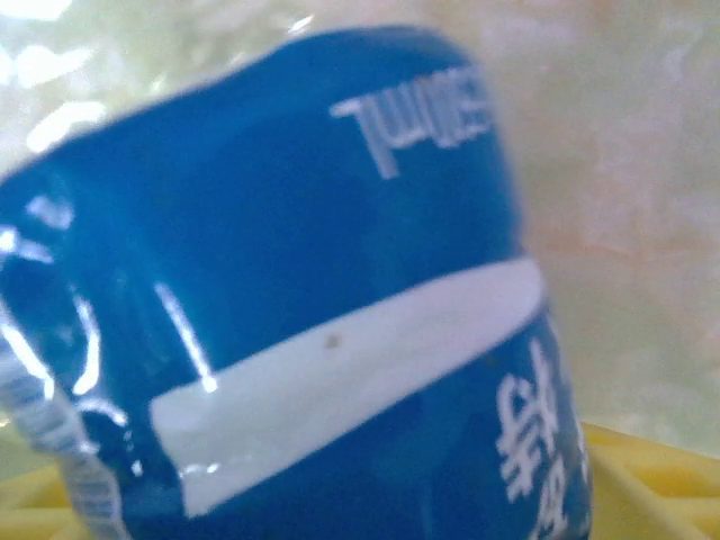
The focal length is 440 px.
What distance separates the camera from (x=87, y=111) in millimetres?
89

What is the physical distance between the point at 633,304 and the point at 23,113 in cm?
13.6

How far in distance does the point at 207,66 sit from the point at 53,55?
31 mm

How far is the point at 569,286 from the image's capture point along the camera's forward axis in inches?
3.77

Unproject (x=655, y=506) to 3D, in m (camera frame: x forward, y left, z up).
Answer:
(0.057, -0.038, -0.031)

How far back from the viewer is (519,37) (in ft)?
0.287

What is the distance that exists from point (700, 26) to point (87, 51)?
0.123 m

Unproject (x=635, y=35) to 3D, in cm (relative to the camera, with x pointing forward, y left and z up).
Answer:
(8.7, -5.5, 4.8)

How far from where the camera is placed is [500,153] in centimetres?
9.0

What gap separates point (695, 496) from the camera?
0.201 feet

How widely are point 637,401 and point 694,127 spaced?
0.061 m

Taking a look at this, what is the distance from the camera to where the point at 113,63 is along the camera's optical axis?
0.088 meters

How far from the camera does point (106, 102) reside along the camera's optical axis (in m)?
0.089

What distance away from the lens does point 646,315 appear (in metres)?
0.097

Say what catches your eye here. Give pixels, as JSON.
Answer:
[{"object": "blue-labelled bottle", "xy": [304, 293]}]
